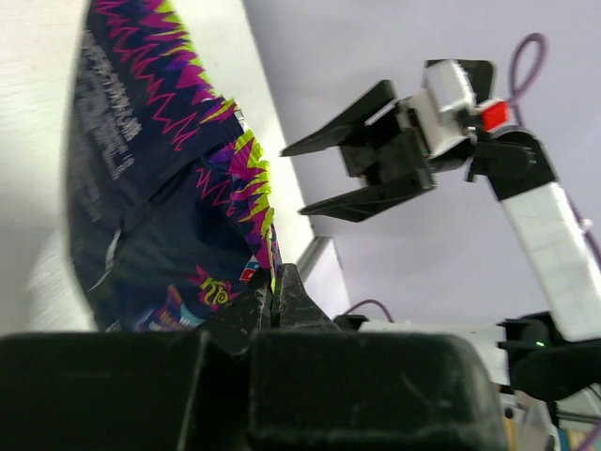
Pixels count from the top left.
Operator: Need depth of the spot at pixel column 510, row 289 from the camera. (in mm)
Robot: 738 mm
Operator: How much distance separates the camera from the spot at pixel column 311, row 101? (in mm)
Robot: 681 mm
Operator: The spot at pixel column 428, row 293 and the spot at pixel column 496, row 348: which is further from the camera?
Robot: The spot at pixel column 428, row 293
Operator: Less than 670 mm between the lens and the spot at pixel column 15, row 288? (yes/no)
Robot: Yes
Operator: In terms of distance from the camera, by what margin does the spot at pixel column 46, row 197 exceed the spot at pixel column 265, row 184? (in mm)
Robot: 179 mm
Operator: How far do you reckon the spot at pixel column 15, row 288 is from the spot at pixel column 496, row 348? (in mm)
Robot: 500 mm
